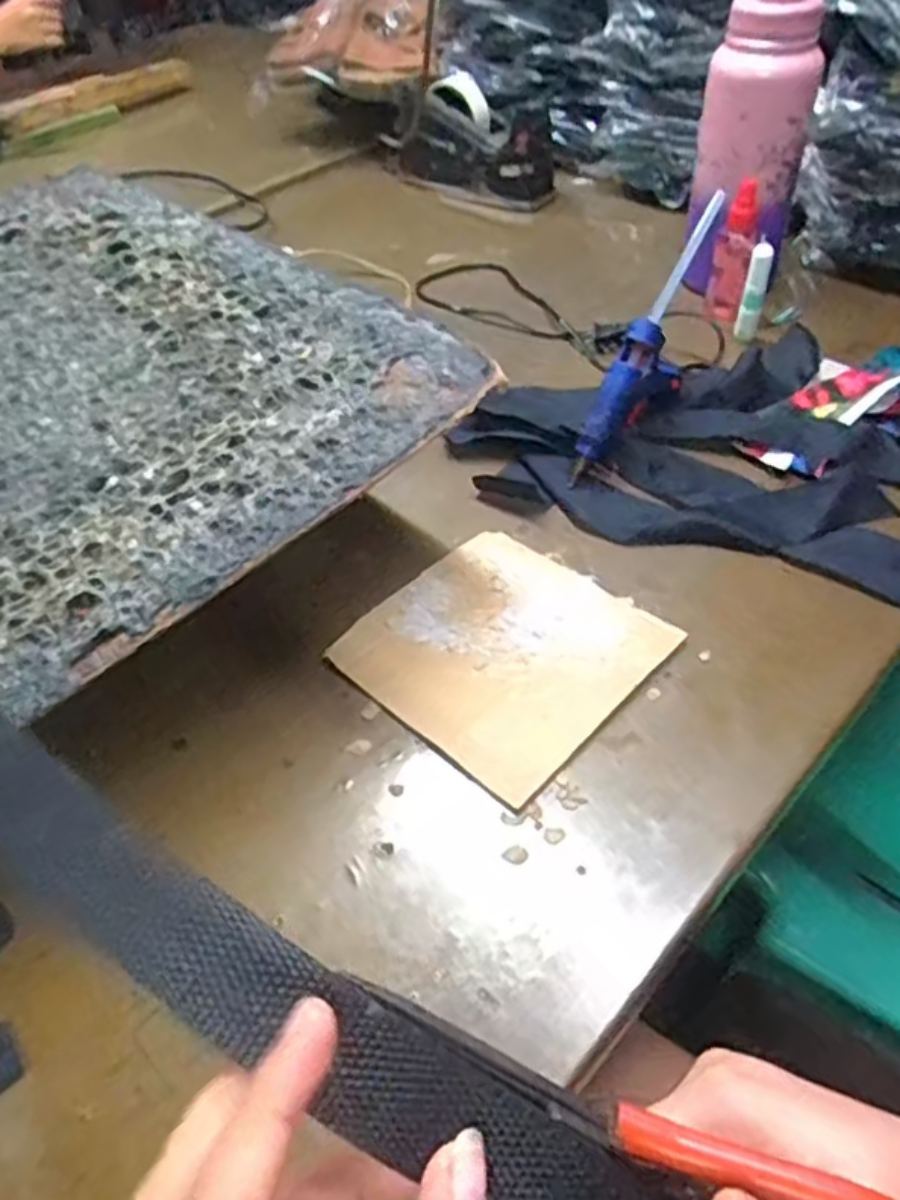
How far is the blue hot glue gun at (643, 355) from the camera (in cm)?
61.9
